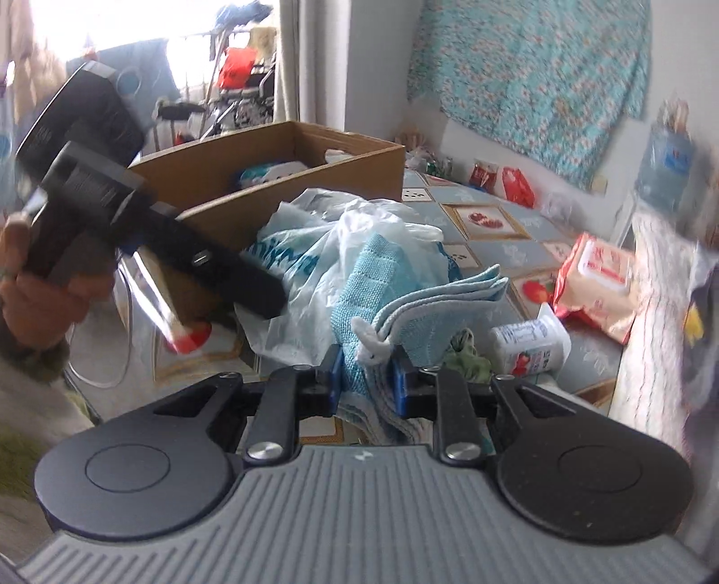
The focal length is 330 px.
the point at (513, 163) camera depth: 1.823 meters
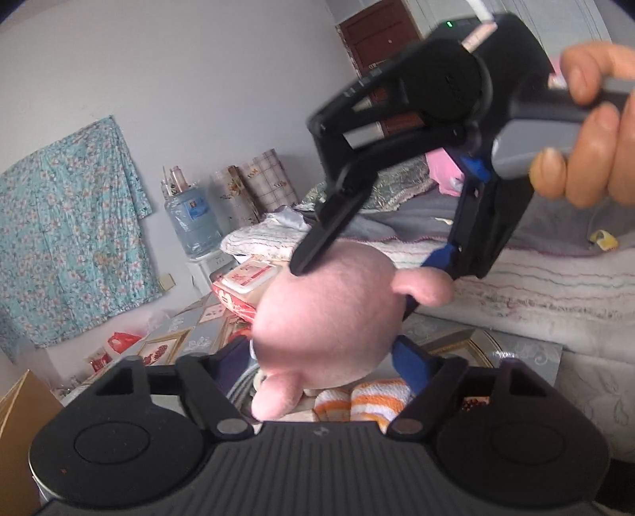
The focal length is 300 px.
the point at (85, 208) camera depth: 1.359 meters
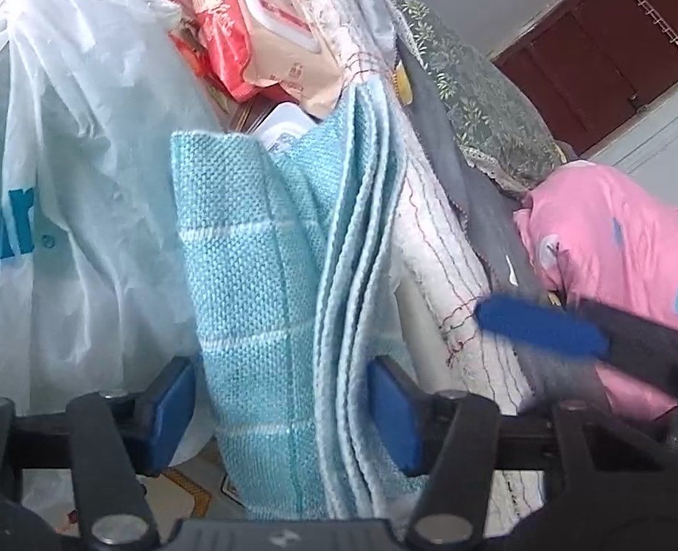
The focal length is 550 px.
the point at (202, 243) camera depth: 0.133 meters
